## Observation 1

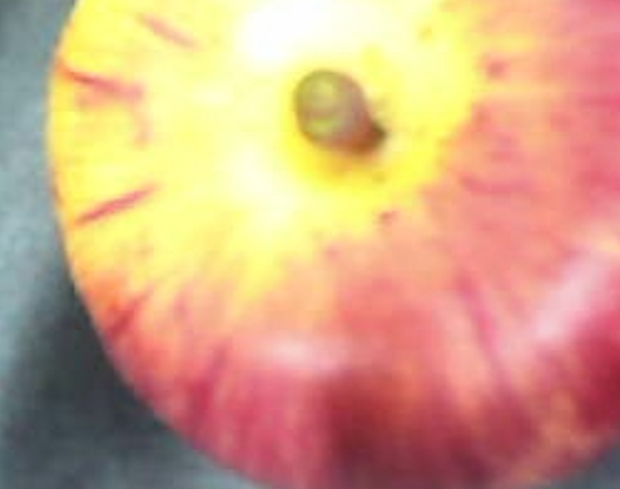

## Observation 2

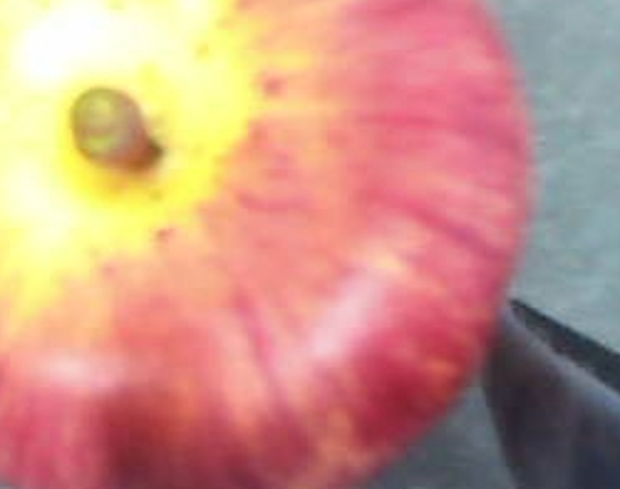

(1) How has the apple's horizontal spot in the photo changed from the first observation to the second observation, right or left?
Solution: left
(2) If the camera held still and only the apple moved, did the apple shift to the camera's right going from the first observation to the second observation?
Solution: no
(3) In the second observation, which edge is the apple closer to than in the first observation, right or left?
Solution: left
